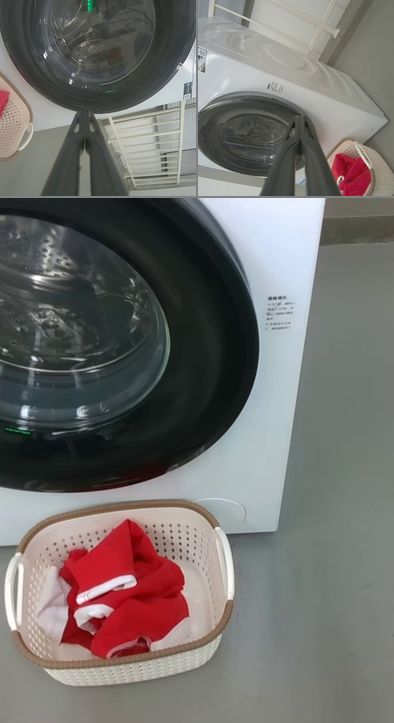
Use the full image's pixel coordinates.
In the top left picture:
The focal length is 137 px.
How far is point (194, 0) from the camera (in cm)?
27.0
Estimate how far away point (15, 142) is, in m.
0.46
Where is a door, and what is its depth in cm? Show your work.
Position in the image: (22, 63)
Endpoints: (8, 53), (188, 53)
Apparent span = 188 - 8 = 180 px
Real span ≈ 48.4 cm
Depth = focal length · real span / apparent span = 137 · 48.4 / 180 = 36.8 cm
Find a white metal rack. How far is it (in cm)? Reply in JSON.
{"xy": [146, 139], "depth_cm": 191.4}
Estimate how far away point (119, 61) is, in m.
0.43
